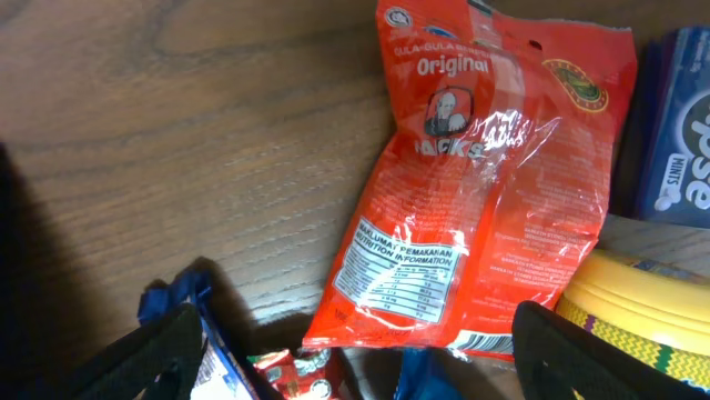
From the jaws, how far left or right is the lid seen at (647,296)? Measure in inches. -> 4.0 inches right, roughly.
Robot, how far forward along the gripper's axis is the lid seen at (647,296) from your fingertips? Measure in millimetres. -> About 27 millimetres along the axis.
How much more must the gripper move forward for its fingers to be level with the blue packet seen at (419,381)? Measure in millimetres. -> The blue packet seen at (419,381) is 44 millimetres ahead.
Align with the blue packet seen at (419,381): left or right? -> The blue packet seen at (419,381)? right.
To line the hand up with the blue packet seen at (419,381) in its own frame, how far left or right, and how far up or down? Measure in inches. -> The in-plane displacement from the gripper axis to the blue packet seen at (419,381) amounts to 1.2 inches right and 2.9 inches down.
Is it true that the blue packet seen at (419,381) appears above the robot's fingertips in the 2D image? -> No.
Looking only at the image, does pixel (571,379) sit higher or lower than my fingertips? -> Pixel (571,379) is lower in the image.
